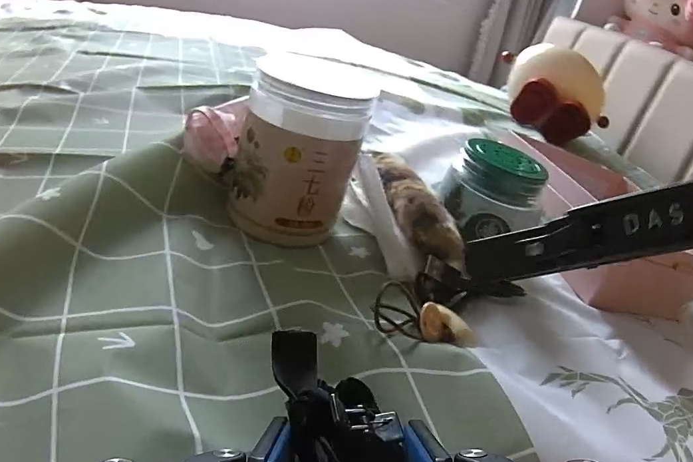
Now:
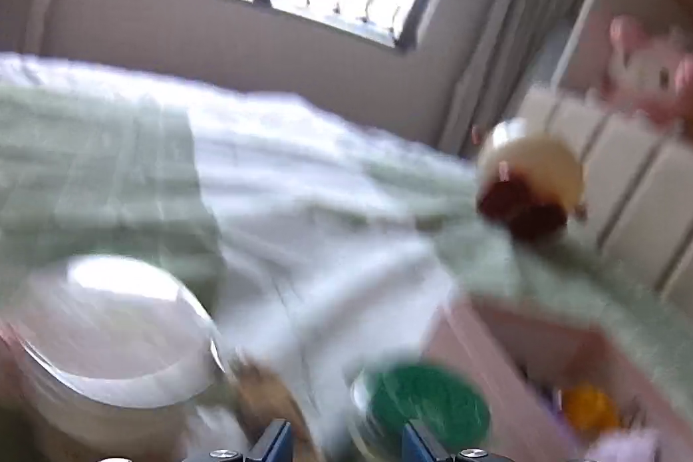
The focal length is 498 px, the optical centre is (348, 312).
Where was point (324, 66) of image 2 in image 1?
[356, 5]
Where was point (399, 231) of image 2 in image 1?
[450, 118]
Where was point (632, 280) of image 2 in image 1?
[652, 178]
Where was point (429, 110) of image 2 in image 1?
[458, 44]
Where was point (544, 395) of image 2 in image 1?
hidden
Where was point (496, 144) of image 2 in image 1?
[526, 58]
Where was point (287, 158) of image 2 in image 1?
[348, 68]
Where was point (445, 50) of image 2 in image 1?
out of view
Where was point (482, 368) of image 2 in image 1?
hidden
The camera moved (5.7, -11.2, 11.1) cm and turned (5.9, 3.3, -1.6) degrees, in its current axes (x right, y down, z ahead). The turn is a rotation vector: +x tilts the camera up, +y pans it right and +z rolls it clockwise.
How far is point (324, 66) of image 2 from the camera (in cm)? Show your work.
Same point in image 1: (356, 5)
Lens distortion: too large to triangulate
Estimated depth ≈ 187.8 cm
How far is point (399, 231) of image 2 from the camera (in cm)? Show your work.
Same point in image 1: (450, 118)
Lens distortion: too large to triangulate
Estimated depth ≈ 62.9 cm
